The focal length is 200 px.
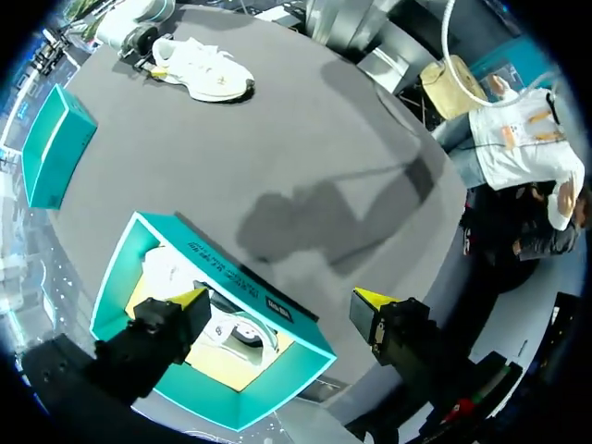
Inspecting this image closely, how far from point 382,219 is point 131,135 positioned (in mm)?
638

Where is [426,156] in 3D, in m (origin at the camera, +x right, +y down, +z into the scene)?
(0.394, -0.187, 0.441)

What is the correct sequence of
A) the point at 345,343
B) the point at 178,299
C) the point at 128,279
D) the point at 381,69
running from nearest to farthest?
the point at 178,299 < the point at 128,279 < the point at 345,343 < the point at 381,69

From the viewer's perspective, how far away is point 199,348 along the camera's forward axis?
34.0cm

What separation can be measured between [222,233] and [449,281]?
206.5 centimetres

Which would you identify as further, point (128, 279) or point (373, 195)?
point (373, 195)

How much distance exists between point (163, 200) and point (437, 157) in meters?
0.738

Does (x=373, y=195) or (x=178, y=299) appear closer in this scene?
(x=178, y=299)

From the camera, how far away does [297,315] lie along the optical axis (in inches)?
13.36

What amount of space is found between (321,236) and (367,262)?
12.7 centimetres

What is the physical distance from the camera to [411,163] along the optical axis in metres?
0.431

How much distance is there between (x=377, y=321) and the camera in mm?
74

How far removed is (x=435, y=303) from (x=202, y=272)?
1.997 m

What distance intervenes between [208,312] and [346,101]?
19.74 inches

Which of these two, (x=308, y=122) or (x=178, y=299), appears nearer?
(x=178, y=299)

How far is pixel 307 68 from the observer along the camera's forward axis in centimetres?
39.2

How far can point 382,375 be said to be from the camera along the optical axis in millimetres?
473

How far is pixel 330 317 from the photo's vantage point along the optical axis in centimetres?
39.2

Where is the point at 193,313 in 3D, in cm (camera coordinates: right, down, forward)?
(-4.8, 4.6, 8.1)

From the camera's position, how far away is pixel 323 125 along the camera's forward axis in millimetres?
395

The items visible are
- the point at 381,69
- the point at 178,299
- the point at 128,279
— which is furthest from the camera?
the point at 381,69

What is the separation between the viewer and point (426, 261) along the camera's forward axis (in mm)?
438

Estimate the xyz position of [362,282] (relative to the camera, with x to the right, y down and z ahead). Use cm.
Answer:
(16.1, 13.7, 40.4)
